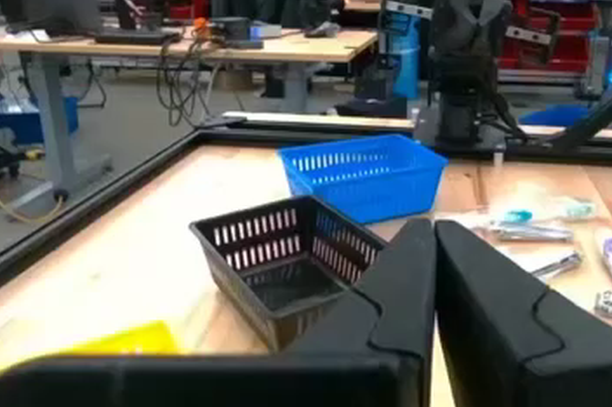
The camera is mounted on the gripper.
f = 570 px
the black basket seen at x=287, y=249 left/right of gripper = Left.
camera range to the black basket = 0.490 m.
